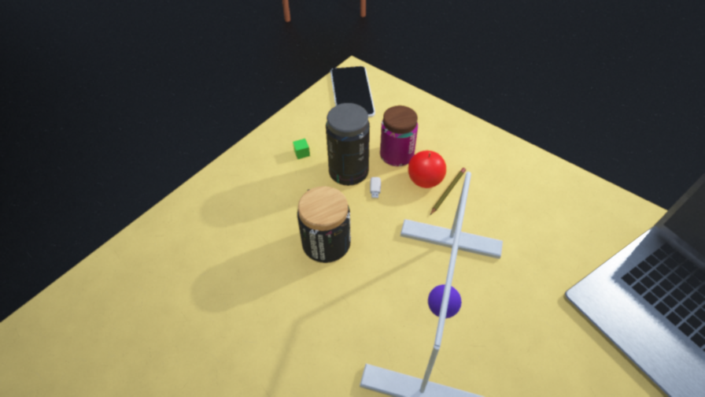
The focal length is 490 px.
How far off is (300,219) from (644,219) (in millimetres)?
571

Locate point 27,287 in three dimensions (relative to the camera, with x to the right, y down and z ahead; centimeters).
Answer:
(-103.1, 28.1, 155.3)

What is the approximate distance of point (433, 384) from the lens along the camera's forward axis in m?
0.643

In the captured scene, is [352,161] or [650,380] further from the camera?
[352,161]

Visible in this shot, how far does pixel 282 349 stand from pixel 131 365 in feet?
0.677

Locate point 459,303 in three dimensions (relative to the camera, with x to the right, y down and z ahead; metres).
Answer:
(0.124, 0.122, 0.569)

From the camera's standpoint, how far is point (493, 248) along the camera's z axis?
0.770 m

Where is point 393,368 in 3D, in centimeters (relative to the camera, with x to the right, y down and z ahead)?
(5.5, 23.1, 66.8)

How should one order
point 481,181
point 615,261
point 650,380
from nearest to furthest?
point 650,380 → point 615,261 → point 481,181

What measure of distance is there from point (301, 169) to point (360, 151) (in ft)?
0.463

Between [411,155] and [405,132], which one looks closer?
[405,132]

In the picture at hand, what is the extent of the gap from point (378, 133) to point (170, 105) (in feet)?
4.655

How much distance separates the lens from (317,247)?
28.76 inches

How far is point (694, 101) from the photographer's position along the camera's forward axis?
6.757 ft

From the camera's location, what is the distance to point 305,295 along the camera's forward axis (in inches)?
28.98

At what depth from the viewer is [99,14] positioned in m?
2.503

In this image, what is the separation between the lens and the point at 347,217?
28.26 inches

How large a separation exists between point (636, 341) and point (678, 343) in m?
0.056

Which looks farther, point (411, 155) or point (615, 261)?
point (411, 155)

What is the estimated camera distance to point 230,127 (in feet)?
6.527

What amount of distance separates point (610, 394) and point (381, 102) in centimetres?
63.9

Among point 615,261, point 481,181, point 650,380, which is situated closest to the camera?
point 650,380

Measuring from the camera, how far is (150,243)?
2.609ft
